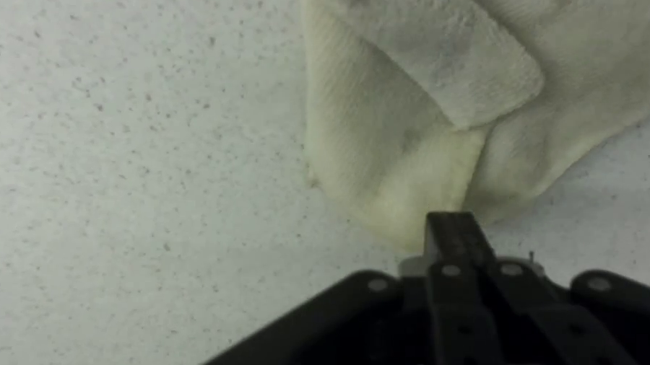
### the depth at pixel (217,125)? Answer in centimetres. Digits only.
22.2

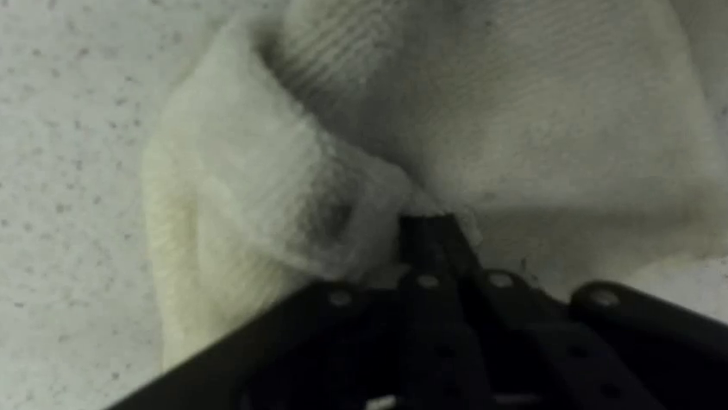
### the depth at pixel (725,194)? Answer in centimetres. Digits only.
19.0

